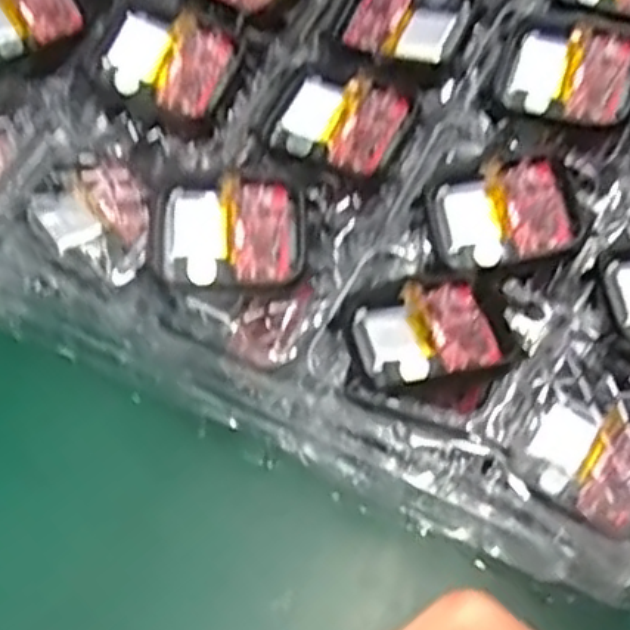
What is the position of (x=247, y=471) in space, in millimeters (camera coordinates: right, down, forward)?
(-22, 52, 296)

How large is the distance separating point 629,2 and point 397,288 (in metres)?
0.129

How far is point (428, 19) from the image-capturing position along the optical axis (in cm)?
30.2

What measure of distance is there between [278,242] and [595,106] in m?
0.107

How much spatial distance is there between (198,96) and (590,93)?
0.120 m

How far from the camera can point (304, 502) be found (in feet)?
0.942

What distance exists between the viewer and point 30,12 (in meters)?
0.312

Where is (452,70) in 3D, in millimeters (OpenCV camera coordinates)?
(43, -74, 292)

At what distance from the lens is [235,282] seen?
0.831ft

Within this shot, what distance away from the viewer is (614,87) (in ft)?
0.929

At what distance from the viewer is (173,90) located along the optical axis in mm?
294

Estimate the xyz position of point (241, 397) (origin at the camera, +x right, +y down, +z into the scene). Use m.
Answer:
(-0.021, 0.025, 0.269)

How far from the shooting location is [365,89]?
0.286 meters

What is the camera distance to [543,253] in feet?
0.852

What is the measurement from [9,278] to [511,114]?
0.164 metres

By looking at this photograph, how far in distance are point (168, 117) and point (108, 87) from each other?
0.066ft

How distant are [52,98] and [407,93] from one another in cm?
11.2

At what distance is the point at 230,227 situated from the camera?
0.262 m
